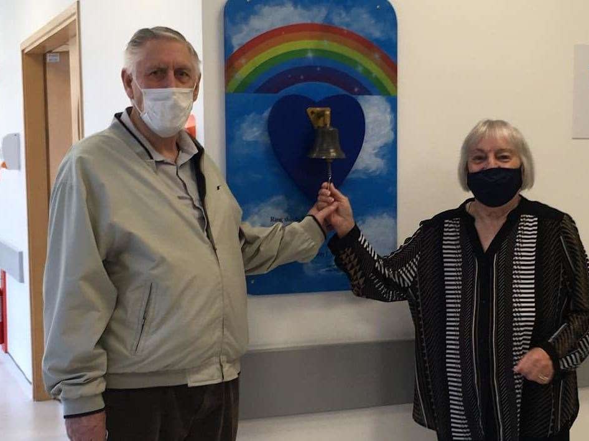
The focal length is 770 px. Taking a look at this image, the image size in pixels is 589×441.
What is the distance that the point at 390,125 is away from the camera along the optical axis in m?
2.36

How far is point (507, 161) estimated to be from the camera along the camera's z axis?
209 cm

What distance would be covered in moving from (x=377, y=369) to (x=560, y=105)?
108 cm

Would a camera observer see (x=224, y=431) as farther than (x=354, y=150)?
No

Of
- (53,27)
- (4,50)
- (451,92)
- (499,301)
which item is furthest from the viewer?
(4,50)

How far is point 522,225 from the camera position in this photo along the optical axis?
6.87 feet

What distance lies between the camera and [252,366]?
7.28 feet

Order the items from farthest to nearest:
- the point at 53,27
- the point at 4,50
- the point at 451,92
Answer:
the point at 4,50, the point at 53,27, the point at 451,92

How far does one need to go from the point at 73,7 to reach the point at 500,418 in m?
2.65

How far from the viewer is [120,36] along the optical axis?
2.93 metres

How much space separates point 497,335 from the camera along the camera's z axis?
2058mm

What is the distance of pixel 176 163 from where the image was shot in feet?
6.16

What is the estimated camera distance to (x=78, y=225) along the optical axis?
171 centimetres

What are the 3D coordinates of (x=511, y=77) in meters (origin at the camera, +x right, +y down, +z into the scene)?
(0.71, -0.47, 2.50)

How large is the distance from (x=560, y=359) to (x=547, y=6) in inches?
46.9

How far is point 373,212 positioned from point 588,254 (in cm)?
83

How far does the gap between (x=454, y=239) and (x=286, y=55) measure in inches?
28.1

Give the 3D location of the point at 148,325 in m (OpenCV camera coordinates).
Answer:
(-0.34, 0.24, 1.77)

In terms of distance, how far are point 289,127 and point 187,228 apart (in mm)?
551

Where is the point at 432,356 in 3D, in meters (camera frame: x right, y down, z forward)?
(0.39, 0.39, 2.17)

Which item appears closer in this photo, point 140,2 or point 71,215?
point 71,215

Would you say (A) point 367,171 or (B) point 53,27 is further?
(B) point 53,27

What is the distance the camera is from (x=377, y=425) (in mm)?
2408
